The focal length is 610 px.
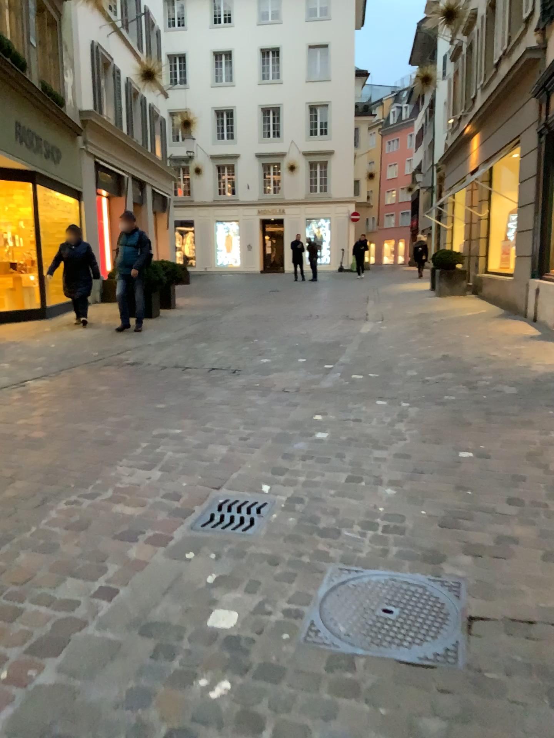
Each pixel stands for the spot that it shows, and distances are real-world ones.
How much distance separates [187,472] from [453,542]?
4.74 ft

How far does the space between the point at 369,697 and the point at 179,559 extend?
101 centimetres

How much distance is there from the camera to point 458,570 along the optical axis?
228 cm

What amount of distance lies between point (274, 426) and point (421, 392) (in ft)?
4.72

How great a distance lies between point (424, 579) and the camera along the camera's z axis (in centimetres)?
224

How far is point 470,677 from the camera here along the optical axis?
1.72 m

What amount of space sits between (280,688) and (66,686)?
61 cm

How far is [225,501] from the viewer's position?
2.96 meters

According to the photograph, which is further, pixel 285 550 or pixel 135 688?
pixel 285 550

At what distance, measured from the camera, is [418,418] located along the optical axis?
4.23 metres

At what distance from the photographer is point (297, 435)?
3895mm

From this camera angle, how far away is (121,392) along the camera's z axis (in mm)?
4949

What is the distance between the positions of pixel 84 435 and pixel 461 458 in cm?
233

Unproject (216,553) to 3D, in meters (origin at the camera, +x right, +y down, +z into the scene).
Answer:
(-0.24, 0.78, 2.48)

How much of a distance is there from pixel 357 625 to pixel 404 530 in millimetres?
713

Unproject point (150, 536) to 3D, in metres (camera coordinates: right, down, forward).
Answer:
(-0.54, 0.75, 2.62)

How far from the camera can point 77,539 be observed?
258 cm

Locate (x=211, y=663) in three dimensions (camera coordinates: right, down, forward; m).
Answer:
(-0.19, 0.90, 1.82)

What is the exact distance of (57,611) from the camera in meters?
2.10
